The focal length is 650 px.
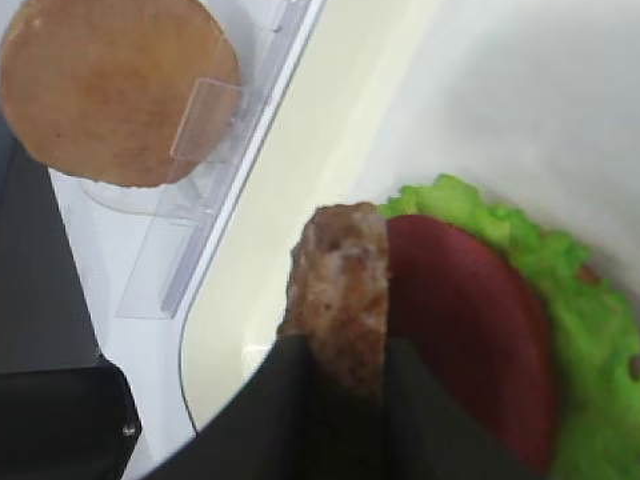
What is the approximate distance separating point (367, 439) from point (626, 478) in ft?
0.175

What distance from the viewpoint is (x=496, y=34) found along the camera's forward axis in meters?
0.183

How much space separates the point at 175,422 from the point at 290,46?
0.655ft

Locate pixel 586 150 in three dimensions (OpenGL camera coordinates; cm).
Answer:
(6.5, 2.2, -15.7)

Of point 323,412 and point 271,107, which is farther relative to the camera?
point 271,107

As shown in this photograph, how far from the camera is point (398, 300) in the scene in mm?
160

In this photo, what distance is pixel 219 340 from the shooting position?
0.277 m

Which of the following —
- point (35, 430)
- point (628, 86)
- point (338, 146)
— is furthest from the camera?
point (35, 430)

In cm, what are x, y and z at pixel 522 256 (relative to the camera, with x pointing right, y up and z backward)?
(4.4, -0.4, -13.9)

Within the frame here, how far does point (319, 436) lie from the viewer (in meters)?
0.108

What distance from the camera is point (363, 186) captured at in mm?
226

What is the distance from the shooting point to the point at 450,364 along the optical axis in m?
0.146

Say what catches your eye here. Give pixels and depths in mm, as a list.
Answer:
- patty [346, 290]: 112 mm
- tomato [475, 339]: 140 mm

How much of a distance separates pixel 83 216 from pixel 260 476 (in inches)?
18.04

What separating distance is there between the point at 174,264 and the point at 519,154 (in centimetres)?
20.5

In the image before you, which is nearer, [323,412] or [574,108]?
[323,412]

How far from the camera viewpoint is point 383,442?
11.1 centimetres

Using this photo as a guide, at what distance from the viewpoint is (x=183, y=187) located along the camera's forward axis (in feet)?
1.015
